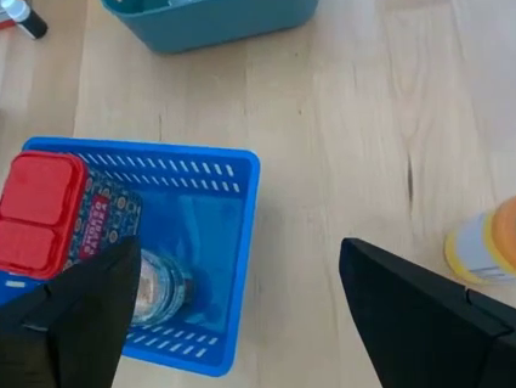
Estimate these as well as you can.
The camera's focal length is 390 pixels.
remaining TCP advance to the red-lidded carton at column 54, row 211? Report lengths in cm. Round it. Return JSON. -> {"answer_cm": 9}
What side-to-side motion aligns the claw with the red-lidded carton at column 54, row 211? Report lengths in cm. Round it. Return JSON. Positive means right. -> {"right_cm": -9}
